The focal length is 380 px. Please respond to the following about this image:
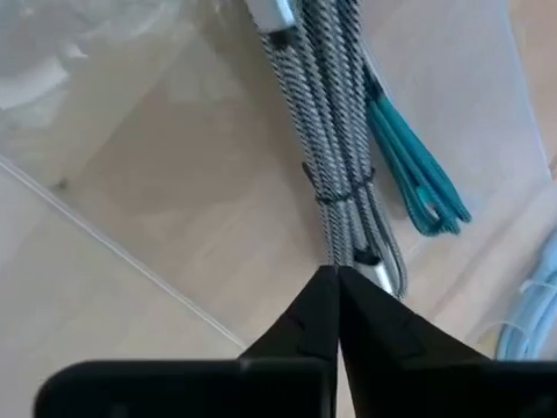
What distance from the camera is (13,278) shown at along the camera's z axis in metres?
0.12

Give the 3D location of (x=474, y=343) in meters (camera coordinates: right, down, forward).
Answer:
(0.131, 0.090, 0.242)

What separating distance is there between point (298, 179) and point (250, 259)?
38 mm

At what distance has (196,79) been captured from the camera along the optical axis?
0.12 meters

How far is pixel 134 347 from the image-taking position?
148 millimetres

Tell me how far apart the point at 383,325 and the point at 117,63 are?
10.4 centimetres

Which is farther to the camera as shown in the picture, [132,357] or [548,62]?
[548,62]

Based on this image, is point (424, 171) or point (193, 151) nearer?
point (193, 151)

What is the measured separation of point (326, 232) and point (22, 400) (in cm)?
12.5

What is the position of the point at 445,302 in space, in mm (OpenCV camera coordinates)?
(98, 55, 215)

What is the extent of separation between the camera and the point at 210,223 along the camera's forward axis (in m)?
0.14

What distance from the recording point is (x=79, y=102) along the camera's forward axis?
0.11 metres

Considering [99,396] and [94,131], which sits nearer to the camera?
[99,396]

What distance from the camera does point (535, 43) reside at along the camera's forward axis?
17.6cm

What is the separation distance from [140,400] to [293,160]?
118 mm

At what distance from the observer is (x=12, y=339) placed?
0.13 m

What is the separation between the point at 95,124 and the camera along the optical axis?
11.7 centimetres
